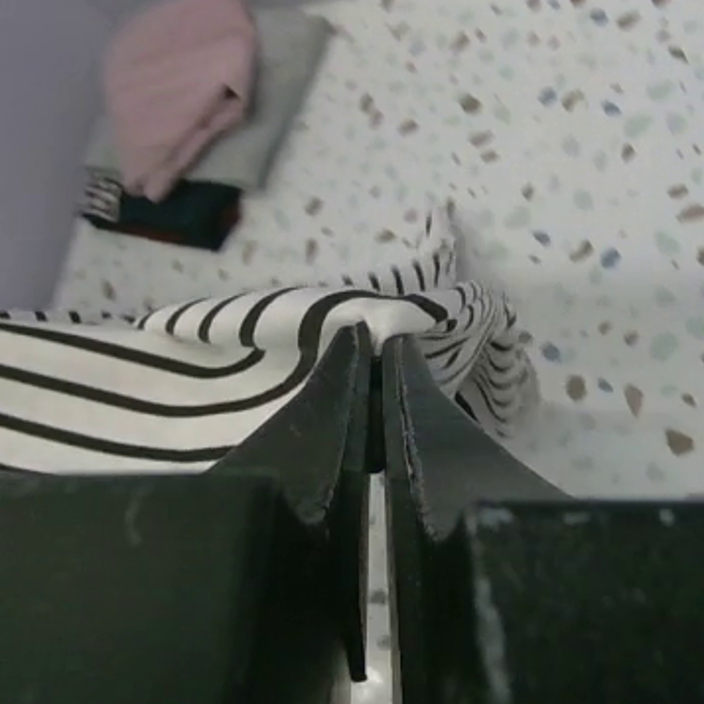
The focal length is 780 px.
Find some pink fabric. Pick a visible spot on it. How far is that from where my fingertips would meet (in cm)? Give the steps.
Where the fingertips would meet: pixel (377, 346), depth ≈ 14.9 cm
Pink fabric: pixel (178, 77), depth ≈ 78.6 cm
Ahead = object depth - fingertip depth = 78.6 - 14.9 = 63.7 cm
Right of the fingertips ≈ -20.8 cm
Down from the fingertips ≈ -19.5 cm
Distance = √(ahead² + right² + down²) = √(63.7² + (-20.8)² + (-19.5)²) = 69.8 cm
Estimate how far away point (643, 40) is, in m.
0.623
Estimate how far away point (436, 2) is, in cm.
75.1
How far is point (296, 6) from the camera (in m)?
0.864
